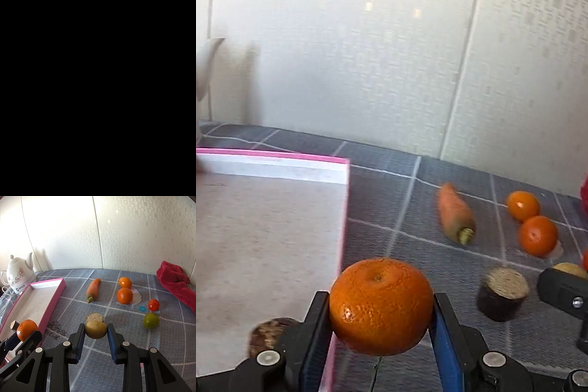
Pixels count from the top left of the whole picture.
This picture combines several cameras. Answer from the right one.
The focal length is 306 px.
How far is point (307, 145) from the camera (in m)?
0.397
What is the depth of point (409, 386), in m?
0.160
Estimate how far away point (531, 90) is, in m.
0.342
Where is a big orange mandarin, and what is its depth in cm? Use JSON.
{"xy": [380, 306], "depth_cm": 9.7}
